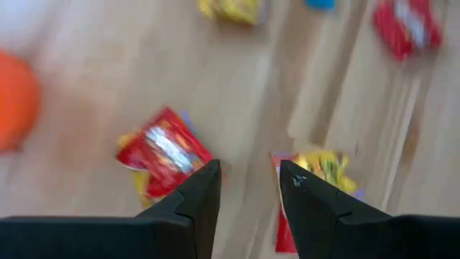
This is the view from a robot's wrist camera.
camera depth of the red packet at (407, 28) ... 10.1 in
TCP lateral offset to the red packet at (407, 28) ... 7.3 in right
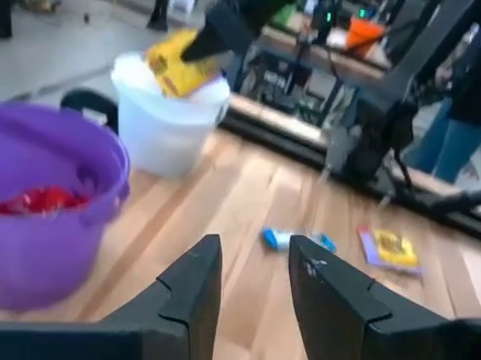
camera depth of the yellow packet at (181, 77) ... 17.3 in
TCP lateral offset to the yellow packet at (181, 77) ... 2.6 in left
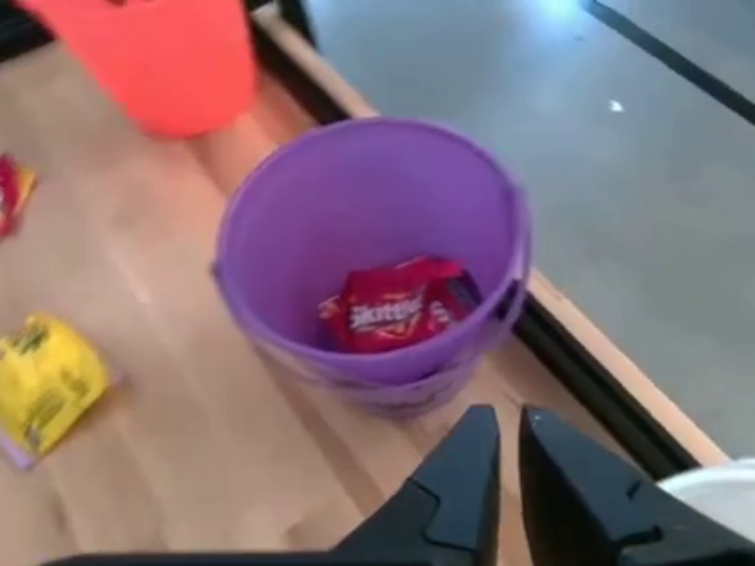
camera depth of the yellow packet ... 14.0 in
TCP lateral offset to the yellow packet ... 10.4 in left
